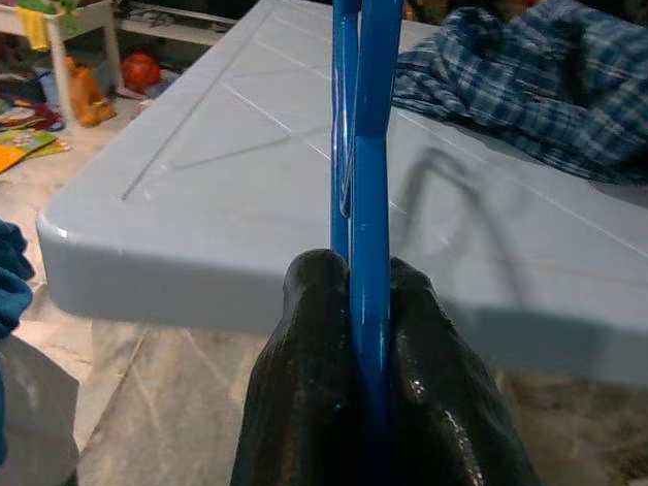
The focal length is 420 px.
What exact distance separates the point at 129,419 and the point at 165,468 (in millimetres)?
132

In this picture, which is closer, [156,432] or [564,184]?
[564,184]

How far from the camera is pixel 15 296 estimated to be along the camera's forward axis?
33.0 cm

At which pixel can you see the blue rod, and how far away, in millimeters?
(367, 181), 79 millimeters

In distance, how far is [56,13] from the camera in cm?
156.1

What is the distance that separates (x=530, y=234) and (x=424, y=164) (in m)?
0.088

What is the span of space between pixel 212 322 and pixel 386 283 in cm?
14.3

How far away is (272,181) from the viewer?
9.34 inches

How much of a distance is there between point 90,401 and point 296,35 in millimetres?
818

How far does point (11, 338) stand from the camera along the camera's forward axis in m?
0.322

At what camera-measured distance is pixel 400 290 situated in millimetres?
76

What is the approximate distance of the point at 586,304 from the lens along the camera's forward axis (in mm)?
201

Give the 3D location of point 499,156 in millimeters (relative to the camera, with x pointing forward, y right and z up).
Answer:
(335, 142, 70)

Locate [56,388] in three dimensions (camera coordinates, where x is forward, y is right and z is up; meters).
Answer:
(0.361, -0.232, -0.126)

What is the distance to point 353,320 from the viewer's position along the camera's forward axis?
0.068m

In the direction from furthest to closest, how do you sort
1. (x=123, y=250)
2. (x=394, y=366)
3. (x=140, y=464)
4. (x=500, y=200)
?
(x=140, y=464)
(x=500, y=200)
(x=123, y=250)
(x=394, y=366)

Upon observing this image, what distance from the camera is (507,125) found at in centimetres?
33.2

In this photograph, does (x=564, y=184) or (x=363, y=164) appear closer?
(x=363, y=164)
